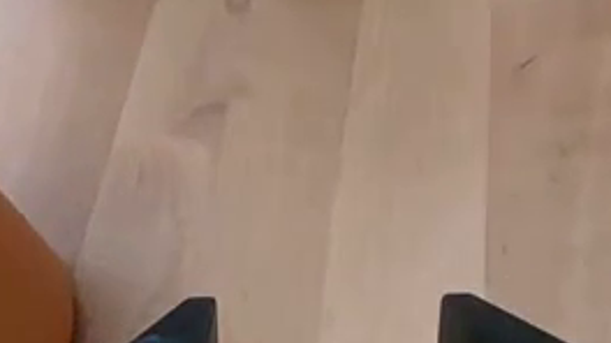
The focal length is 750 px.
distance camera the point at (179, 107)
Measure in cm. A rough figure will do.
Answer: Maybe 28 cm.
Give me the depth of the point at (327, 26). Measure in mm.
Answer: About 280 mm from the camera.
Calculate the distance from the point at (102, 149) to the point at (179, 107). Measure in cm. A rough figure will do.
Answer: About 3 cm.
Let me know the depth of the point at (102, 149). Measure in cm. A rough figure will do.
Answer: 29 cm or so.
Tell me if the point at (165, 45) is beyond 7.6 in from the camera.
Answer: yes
